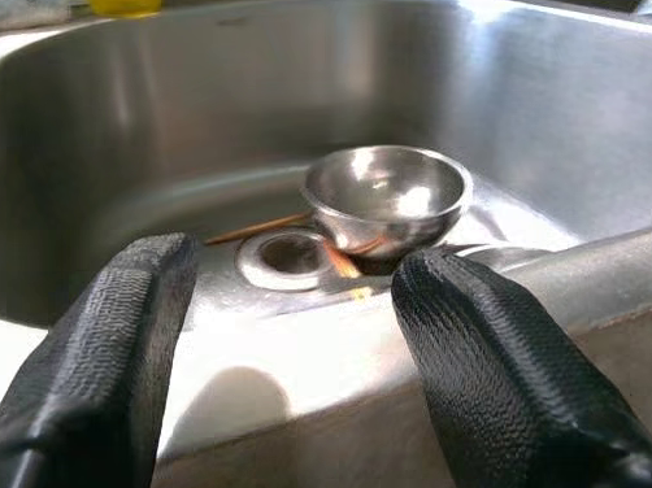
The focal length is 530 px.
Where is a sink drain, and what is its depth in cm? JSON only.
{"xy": [286, 260], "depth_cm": 51.4}
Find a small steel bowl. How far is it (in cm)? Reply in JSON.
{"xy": [383, 201], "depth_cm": 52.1}
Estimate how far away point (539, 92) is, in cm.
45.8
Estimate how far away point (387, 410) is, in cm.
9.4
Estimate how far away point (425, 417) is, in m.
0.095
